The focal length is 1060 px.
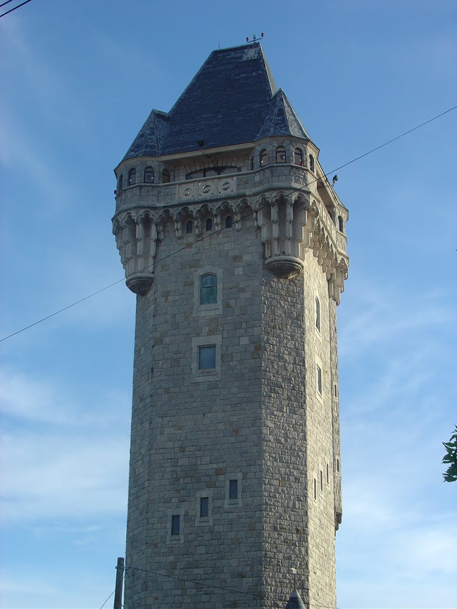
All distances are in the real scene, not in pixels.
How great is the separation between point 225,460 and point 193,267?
8.13 meters

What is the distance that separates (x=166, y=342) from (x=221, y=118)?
10894mm

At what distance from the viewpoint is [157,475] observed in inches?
1559

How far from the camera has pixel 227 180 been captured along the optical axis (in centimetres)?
4306

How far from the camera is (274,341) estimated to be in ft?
133

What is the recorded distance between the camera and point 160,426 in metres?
40.2

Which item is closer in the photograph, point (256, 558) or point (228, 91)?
point (256, 558)

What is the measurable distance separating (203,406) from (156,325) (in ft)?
13.6

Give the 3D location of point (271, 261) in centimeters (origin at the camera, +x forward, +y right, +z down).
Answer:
(4122, 168, -168)

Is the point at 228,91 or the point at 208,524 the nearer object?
the point at 208,524

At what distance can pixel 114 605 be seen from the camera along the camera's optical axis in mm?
28188

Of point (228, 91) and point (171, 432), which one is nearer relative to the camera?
point (171, 432)

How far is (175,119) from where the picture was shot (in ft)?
156

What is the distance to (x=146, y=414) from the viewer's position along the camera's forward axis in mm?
40906

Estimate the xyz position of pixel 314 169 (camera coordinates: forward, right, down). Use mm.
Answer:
(43719, 3549, -5563)

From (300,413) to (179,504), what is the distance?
18.4 ft

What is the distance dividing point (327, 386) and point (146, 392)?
8081 mm

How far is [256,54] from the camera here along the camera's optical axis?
4978 cm

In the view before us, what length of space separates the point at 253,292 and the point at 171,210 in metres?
5.24

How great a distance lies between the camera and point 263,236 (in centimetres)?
4162

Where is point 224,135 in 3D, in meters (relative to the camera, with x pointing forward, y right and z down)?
(44.94, -0.16, -7.16)
